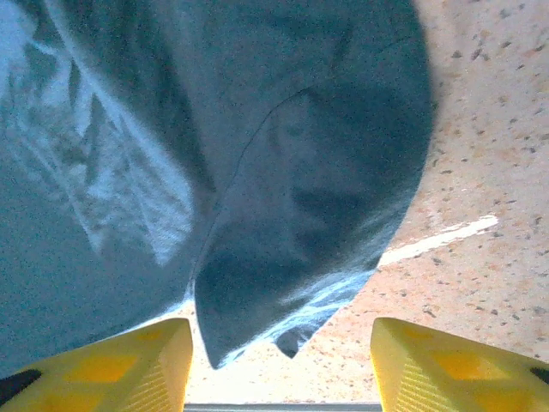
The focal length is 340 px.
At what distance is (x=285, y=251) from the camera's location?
6.54 inches

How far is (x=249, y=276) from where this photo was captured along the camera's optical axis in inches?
7.02

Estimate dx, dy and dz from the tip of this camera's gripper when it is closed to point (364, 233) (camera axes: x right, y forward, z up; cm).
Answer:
(3.8, 5.5, 2.4)

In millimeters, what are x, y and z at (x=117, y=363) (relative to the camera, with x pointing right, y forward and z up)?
(-34, 71, -33)

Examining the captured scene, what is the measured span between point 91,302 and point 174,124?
0.630 feet

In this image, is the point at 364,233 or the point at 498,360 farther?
the point at 364,233

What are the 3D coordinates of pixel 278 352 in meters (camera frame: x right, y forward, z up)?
(0.002, 0.234, -0.100)

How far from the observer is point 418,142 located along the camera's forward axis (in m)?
0.127

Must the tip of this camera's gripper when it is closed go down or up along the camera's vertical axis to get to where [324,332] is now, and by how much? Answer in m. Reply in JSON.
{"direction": "down", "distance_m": 0.040}

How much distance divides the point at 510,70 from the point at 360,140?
5.2 centimetres

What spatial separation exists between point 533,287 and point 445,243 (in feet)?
0.120

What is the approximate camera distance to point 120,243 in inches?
9.55

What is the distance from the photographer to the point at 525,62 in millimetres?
103

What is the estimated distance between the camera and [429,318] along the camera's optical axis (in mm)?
163

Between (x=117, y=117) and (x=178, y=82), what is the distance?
0.147ft

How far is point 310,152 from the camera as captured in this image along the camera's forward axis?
14.4 centimetres

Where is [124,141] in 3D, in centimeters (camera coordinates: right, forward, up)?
(-8.8, 19.4, 4.0)

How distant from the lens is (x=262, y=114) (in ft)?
0.498

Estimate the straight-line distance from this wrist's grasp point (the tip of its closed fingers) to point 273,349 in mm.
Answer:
156

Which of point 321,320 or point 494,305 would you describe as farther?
point 321,320

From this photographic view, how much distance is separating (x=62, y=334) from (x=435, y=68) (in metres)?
0.348

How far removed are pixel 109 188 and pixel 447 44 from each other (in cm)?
20.6

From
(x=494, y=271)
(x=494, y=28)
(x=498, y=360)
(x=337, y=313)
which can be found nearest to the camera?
(x=498, y=360)

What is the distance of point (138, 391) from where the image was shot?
62 mm

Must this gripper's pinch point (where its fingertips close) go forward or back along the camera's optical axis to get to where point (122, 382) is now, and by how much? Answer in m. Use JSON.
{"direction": "back", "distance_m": 0.033}

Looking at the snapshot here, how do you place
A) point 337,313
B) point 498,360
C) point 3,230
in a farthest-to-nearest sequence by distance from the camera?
point 3,230 → point 337,313 → point 498,360

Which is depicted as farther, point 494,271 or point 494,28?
point 494,271
